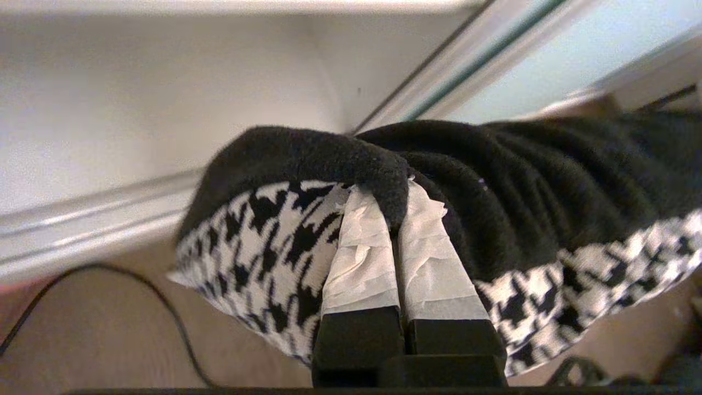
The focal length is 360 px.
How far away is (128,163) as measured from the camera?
0.696m

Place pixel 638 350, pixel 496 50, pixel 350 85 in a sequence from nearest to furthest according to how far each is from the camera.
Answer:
1. pixel 496 50
2. pixel 350 85
3. pixel 638 350

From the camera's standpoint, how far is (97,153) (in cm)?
67.5

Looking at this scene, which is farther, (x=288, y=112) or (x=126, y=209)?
(x=288, y=112)

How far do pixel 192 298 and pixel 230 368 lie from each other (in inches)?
6.47

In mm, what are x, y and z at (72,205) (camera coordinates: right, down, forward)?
(-503, 6, 628)

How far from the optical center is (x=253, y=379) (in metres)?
0.732

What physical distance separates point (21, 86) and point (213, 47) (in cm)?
38.8

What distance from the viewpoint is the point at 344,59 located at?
869mm

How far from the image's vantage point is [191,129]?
2.566ft

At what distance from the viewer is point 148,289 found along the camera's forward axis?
27.56 inches

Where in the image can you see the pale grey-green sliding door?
(548, 61)

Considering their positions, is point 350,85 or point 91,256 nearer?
point 91,256

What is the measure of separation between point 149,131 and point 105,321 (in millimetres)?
381

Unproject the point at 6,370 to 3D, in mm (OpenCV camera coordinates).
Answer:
(-558, 272, 567)

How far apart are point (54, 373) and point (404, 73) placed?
83.2cm

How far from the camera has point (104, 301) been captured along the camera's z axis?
0.658 meters

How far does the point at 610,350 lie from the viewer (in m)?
1.252
